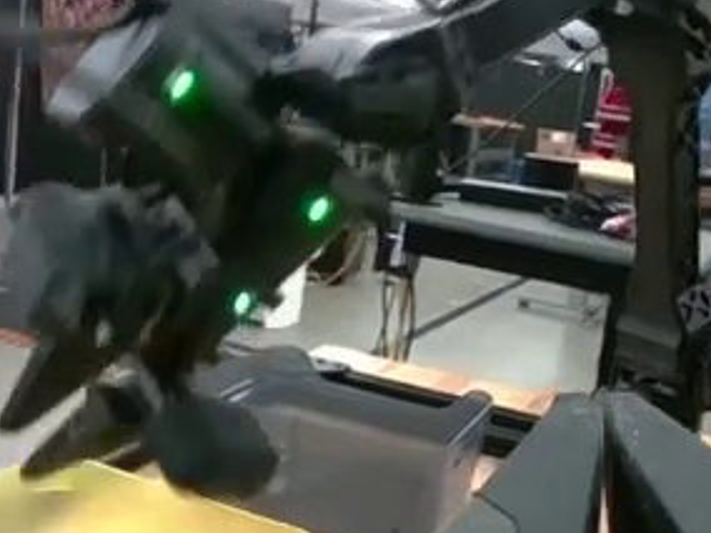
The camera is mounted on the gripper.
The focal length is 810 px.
Taking the surface at x=672, y=466 as the reference, the surface at x=489, y=441 is farther away by 0.632 meters.
Of the surface at x=549, y=263 and the surface at x=224, y=83, the one with the larger depth is the surface at x=549, y=263.
In the depth comparison of the surface at x=689, y=506 and the surface at x=244, y=481, the closer one is the surface at x=689, y=506.
